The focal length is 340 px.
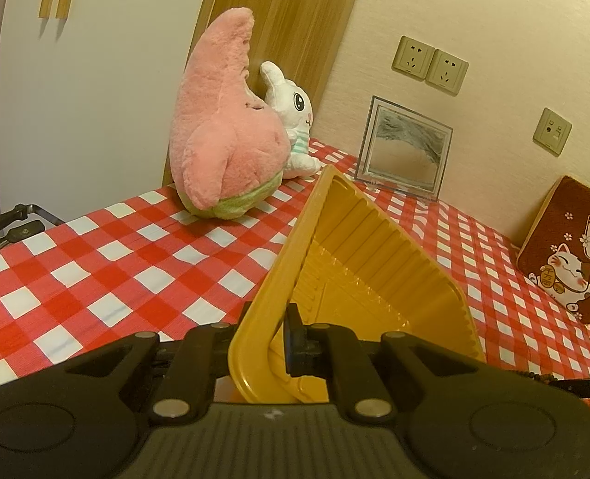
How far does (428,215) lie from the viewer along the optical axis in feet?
2.136

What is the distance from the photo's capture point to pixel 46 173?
60.5cm

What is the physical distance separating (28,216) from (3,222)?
0.191ft

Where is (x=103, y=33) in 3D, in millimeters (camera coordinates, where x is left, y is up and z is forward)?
(298, 324, 409)

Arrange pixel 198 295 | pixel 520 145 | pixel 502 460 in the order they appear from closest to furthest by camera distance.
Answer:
1. pixel 502 460
2. pixel 198 295
3. pixel 520 145

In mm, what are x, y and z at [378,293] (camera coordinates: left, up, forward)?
(-88, -58, 355)

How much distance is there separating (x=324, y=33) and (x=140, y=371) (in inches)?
29.03

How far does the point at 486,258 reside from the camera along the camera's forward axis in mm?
596

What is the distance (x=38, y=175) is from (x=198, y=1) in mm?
578

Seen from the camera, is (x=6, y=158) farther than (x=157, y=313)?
Yes

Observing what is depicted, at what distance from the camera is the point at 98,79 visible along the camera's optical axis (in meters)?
0.446

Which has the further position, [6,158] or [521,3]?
[6,158]

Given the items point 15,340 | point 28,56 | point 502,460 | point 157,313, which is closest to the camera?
point 502,460

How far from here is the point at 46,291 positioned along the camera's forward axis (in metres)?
0.222

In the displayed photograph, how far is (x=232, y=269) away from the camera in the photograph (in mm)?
339

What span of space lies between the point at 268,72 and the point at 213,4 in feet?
0.554

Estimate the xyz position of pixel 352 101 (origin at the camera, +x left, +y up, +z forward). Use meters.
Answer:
(-0.147, 0.342, 0.804)

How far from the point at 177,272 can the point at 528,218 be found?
0.816 m

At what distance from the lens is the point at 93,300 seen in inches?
9.34

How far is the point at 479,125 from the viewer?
0.695m

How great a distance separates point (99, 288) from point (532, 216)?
89.2 cm

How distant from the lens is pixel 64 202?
0.602 meters

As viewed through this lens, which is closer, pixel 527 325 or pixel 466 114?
pixel 527 325
